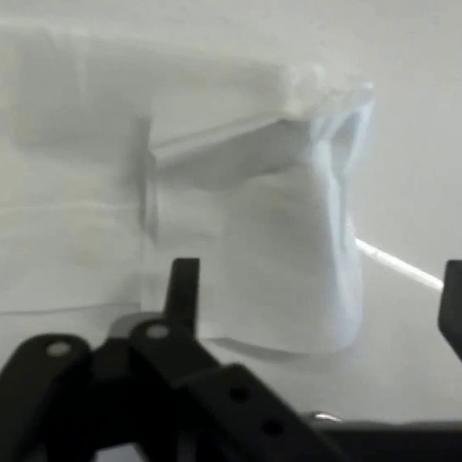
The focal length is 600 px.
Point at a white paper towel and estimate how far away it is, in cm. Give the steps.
Pixel: (131, 153)
Edge pixels: (129, 302), (153, 40)
Size in pixels = √((153 − 129)² + (302 − 40)²) = 263 px
True size ≈ 7.9 cm
Distance = focal length × true size ÷ size in pixels = 600 × 7.9 ÷ 263 = 18.0 cm
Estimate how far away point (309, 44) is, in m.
0.179
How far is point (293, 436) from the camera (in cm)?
8.4
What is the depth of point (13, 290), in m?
0.175
